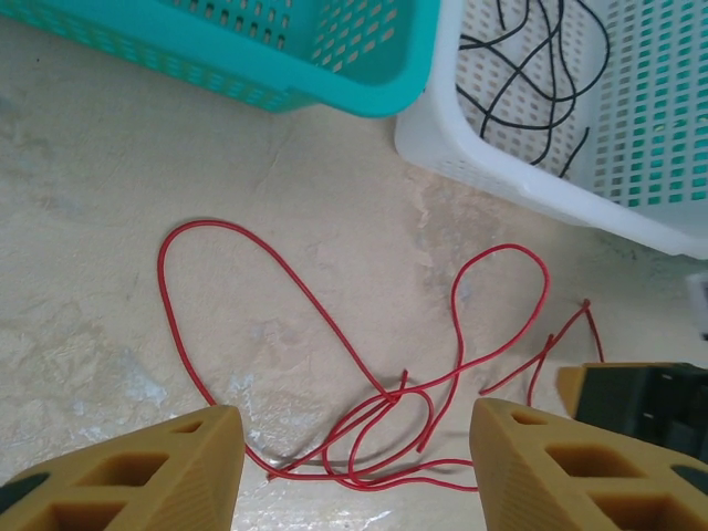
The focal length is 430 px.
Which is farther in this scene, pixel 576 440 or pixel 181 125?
pixel 181 125

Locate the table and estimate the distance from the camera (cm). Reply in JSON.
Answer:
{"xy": [166, 133], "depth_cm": 24.4}

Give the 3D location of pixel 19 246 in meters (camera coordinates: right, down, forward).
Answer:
(-0.163, -0.008, 0.210)

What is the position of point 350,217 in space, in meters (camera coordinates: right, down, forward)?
(0.000, -0.030, 0.290)

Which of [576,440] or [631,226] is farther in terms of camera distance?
[631,226]

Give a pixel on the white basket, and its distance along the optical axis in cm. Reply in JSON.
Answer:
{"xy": [520, 181], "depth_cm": 21.5}

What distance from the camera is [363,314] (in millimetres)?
289

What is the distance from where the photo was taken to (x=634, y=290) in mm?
418

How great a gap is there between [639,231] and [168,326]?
0.912ft

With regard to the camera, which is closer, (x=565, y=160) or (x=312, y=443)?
(x=312, y=443)

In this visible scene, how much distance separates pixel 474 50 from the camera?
339 mm

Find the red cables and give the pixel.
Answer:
(389,395)

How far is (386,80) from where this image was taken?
191mm

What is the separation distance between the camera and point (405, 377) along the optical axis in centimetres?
29.8

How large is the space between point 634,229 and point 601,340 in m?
0.18

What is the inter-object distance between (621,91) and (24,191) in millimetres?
448

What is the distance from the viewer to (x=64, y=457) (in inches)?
2.73

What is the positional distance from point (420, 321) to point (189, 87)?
0.21m

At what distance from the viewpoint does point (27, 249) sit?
0.695 feet

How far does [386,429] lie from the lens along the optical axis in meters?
0.29
